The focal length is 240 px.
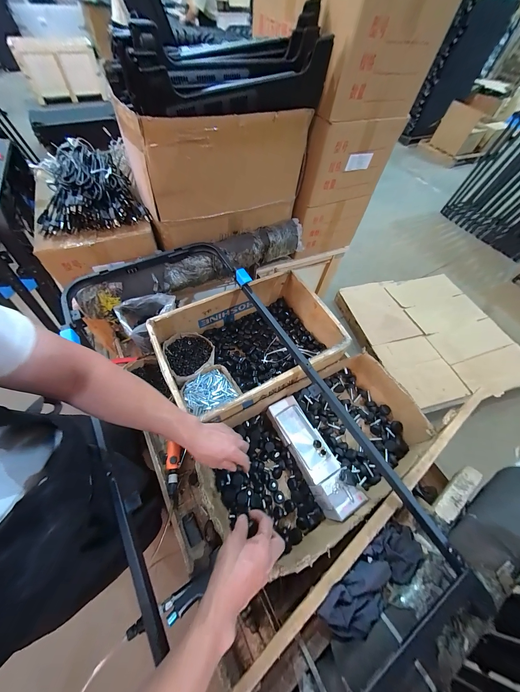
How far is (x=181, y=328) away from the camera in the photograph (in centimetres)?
78.6

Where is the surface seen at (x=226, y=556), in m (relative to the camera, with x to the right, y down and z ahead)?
(-0.054, 0.334, 0.387)

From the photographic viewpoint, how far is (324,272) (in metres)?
1.32

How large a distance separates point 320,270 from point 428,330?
0.98 m

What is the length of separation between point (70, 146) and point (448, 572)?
1627 mm

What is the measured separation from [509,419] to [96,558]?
216.6 cm

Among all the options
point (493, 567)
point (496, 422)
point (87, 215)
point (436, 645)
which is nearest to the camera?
point (436, 645)

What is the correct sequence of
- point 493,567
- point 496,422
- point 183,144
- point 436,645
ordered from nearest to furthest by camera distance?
1. point 436,645
2. point 493,567
3. point 183,144
4. point 496,422

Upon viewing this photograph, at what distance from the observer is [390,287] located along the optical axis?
1876mm

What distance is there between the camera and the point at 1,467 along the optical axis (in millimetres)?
261

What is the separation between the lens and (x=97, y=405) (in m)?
0.40

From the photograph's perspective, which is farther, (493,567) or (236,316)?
(236,316)

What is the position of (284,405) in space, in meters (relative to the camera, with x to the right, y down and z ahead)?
(0.071, 0.174, 0.704)

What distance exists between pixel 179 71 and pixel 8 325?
688mm

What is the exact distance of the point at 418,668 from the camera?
1.262ft

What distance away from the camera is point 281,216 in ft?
3.12

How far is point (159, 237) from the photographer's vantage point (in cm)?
81.7

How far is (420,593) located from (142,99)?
1154 millimetres

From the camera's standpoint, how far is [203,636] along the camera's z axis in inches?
11.87

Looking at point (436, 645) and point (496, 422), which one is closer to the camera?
point (436, 645)

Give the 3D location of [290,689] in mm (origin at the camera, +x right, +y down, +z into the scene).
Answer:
(48, 546, 392)

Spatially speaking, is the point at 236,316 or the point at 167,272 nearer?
the point at 167,272

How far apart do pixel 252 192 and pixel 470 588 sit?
1.13 m
